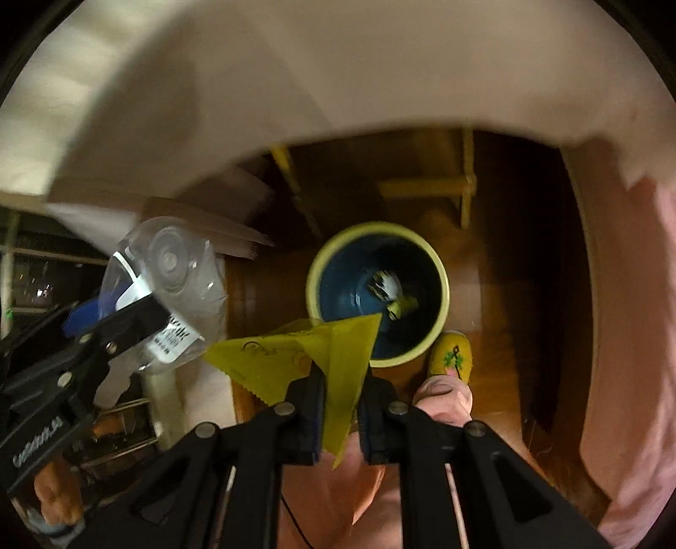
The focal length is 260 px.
[request] Which has more distance from the camera: the bin at (x=439, y=304) or the yellow embroidered slipper at (x=450, y=352)?
[reply] Farther: the yellow embroidered slipper
[request] How far is point (x=244, y=398) from me, looking through this camera, in cm?
[reply] Somewhere near 75.3 cm.
[request] i need the depth for the brown wooden floor at (x=499, y=295)
In cm, please.
[reply] It's roughly 56.6 cm from the lens.
[request] How much more distant than point (x=355, y=336) is point (x=229, y=187), in cm?
[reply] It's 45.1 cm farther away.
